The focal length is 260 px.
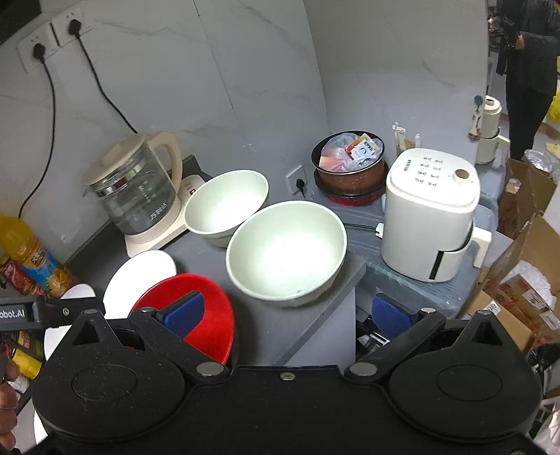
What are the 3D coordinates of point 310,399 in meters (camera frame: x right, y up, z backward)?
(0.005, -0.036, -0.047)

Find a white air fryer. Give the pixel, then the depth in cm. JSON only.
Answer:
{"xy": [429, 214], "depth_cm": 41.4}

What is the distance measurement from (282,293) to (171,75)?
1.771 feet

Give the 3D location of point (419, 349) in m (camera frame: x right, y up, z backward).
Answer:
(0.039, -0.035, -0.065)

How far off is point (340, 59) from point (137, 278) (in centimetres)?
83.8

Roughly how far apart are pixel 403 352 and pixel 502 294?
73.7 centimetres

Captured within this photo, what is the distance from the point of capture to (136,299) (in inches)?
15.50

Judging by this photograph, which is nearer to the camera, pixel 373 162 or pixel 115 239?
pixel 115 239

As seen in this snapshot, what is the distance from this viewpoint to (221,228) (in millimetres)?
457

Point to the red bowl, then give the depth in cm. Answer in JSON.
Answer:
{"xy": [210, 315], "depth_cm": 31.0}

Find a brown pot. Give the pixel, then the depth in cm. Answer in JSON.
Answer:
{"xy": [350, 165], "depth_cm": 68.8}

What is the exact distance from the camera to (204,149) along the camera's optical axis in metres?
0.65

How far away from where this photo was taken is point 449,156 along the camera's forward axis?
475 millimetres

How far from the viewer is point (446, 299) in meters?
0.51

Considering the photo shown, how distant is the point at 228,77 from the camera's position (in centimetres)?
59.1

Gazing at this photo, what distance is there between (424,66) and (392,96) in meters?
0.16

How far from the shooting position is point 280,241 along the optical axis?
0.37 metres

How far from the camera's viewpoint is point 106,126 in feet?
1.42

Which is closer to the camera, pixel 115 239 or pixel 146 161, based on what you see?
pixel 146 161
